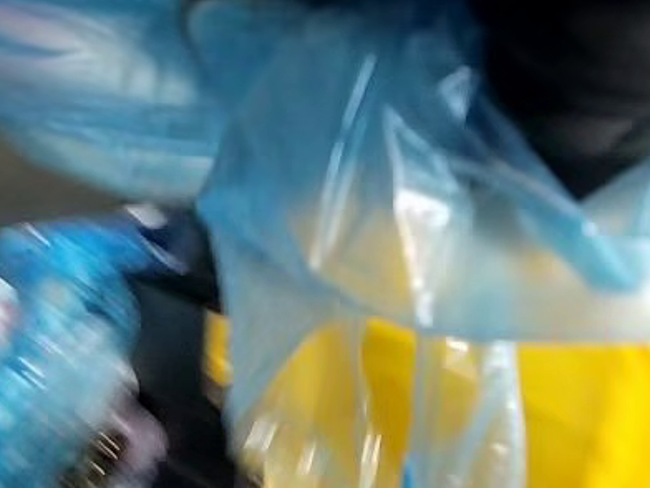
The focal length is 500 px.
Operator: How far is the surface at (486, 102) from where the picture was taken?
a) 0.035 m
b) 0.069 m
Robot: b
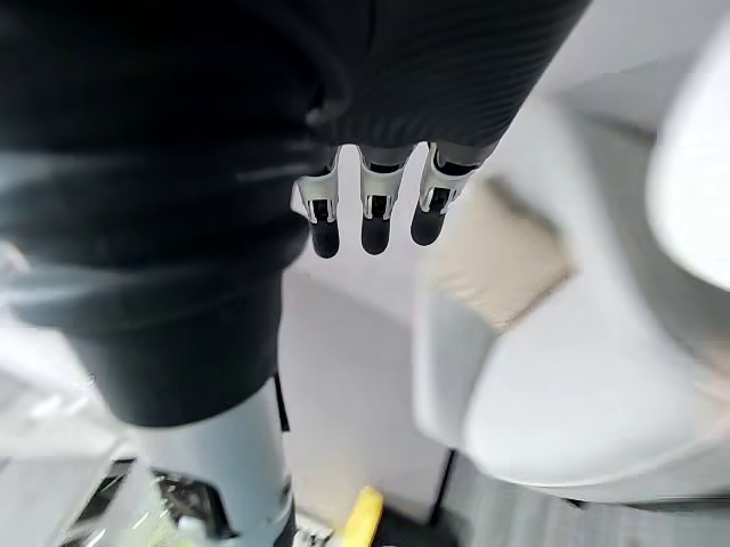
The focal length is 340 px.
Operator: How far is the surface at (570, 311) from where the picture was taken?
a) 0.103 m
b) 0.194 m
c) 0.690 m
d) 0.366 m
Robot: c
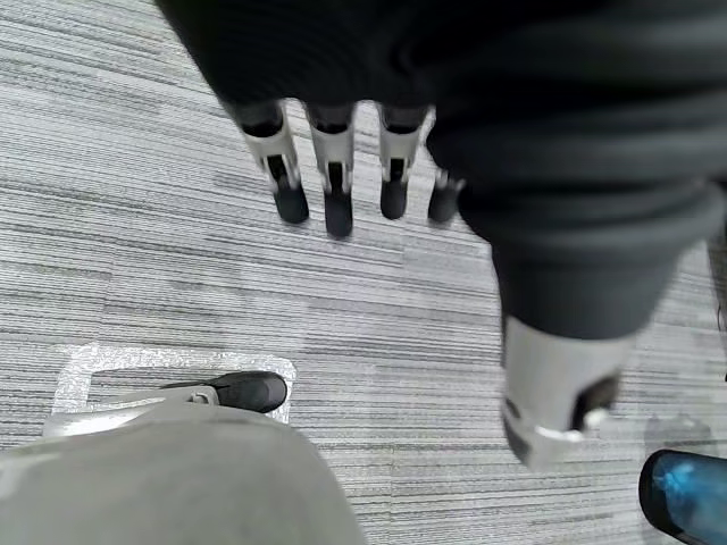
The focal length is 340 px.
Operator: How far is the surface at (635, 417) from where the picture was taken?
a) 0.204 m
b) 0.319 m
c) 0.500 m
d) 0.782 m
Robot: d
